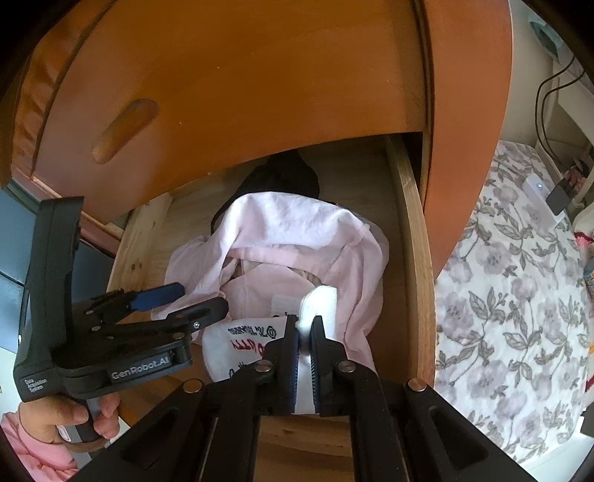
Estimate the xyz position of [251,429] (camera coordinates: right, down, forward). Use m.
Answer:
(-0.013, 0.045, 0.047)

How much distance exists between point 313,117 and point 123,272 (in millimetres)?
309

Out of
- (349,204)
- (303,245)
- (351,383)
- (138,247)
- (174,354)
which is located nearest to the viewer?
(351,383)

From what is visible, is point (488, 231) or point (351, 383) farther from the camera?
point (488, 231)

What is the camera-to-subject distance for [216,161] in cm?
13.8

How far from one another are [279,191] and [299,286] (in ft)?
0.356

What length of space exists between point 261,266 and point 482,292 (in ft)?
1.089

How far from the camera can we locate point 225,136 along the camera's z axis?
0.388 feet

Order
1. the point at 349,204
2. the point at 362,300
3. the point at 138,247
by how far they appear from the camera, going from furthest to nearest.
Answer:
the point at 138,247 > the point at 349,204 > the point at 362,300

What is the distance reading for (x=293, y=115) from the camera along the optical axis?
10.3 centimetres

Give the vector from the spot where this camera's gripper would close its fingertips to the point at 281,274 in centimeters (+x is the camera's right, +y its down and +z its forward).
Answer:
(-1.5, -2.7, 2.7)

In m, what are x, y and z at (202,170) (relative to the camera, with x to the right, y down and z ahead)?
(-0.072, -0.066, 0.146)

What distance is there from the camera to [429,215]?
15.9 cm

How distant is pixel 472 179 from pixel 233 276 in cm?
19.2

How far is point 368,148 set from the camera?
230mm

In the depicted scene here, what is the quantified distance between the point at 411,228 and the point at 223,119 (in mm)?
127

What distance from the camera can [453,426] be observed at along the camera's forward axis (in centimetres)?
4.2

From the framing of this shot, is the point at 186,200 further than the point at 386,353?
Yes

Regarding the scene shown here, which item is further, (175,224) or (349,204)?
(175,224)

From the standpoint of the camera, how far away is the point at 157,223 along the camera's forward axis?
31.3cm

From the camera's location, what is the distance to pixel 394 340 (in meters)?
0.158

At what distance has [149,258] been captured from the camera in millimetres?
296

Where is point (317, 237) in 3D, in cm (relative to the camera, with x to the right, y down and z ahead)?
(1.1, -1.6, 15.3)

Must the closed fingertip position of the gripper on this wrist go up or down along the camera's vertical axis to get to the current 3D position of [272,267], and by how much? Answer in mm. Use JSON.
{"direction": "up", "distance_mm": 32}

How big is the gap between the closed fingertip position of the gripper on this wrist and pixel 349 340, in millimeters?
34

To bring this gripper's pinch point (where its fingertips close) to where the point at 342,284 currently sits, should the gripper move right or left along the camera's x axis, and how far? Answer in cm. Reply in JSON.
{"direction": "right", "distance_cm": 2.5}

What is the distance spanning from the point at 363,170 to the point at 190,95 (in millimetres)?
189
